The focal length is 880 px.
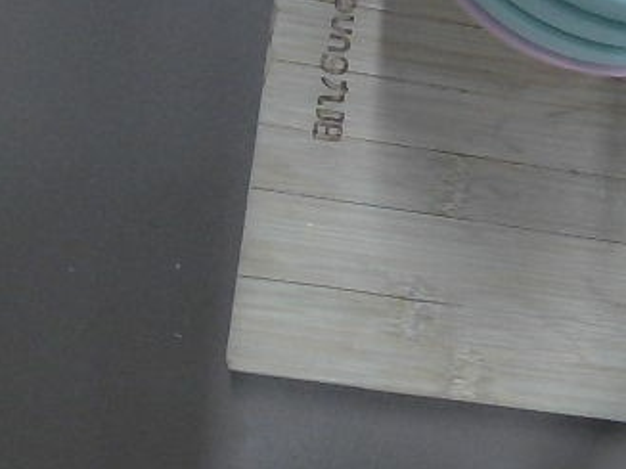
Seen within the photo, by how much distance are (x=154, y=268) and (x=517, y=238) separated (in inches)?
5.11

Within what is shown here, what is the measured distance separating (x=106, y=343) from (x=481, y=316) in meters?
0.134

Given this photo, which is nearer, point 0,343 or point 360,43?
point 360,43

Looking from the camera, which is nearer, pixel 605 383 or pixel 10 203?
pixel 605 383

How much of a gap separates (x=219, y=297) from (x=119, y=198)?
0.050m

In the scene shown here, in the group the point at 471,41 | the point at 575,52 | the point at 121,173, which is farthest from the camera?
the point at 121,173

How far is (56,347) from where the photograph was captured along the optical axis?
0.328 m

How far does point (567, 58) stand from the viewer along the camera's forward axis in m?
0.249

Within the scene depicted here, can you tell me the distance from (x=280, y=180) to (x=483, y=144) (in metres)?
0.072

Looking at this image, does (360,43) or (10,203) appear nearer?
(360,43)

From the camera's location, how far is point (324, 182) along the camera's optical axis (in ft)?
1.012

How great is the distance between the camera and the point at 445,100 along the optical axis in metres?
0.305

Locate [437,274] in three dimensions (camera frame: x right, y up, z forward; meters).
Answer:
(0.044, -0.014, 0.308)

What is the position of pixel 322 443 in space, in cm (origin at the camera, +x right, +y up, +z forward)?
(0.4, -7.6, 32.2)

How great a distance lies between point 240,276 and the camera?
31.1 cm

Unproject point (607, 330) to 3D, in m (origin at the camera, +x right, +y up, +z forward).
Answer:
(0.105, -0.034, 0.306)

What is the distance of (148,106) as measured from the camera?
32.4 centimetres

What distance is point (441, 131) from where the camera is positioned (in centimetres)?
30.6

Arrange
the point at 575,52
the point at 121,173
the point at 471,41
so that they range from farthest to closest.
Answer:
the point at 121,173
the point at 471,41
the point at 575,52

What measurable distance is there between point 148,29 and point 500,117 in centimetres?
12.8

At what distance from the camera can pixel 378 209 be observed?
30.8 cm

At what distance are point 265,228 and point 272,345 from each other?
4.1 cm

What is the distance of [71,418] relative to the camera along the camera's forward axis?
1.077 ft
